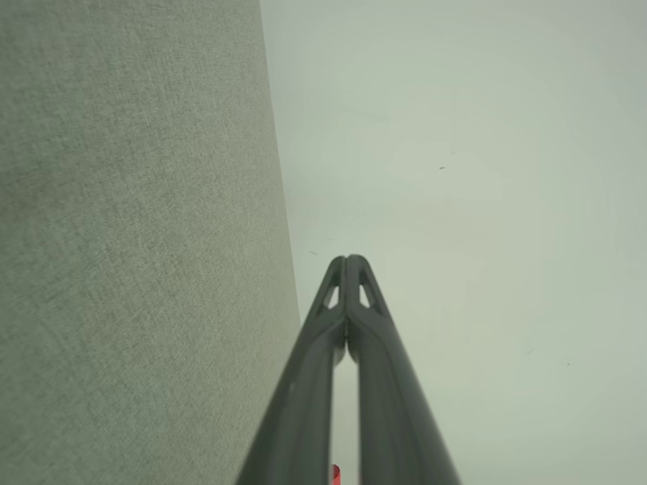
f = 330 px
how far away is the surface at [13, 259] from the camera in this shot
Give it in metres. The surface at [13, 259] is at a depth of 0.128 m.
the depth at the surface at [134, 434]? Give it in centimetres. The surface at [134, 434] has a depth from the camera of 18.4 cm.
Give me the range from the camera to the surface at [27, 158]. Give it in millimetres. The surface at [27, 158] appears at a camera distance of 134 mm.
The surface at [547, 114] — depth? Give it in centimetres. The distance between the lens and the surface at [547, 114] is 48.7 cm.
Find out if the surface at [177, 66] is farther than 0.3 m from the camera No.
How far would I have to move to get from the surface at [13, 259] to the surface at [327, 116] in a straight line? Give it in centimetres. The 3D distance between the surface at [13, 259] and the surface at [327, 116] comes to 47.5 cm.
